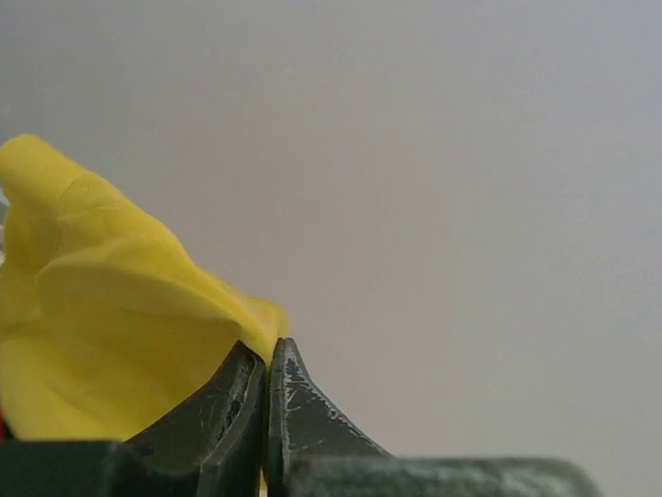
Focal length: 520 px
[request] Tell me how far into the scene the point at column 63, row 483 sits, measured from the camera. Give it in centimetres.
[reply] roughly 3.0 centimetres
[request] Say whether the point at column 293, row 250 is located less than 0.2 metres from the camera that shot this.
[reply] no
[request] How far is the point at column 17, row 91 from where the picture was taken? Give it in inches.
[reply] roughly 13.2 inches
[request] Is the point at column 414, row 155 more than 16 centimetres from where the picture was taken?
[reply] yes
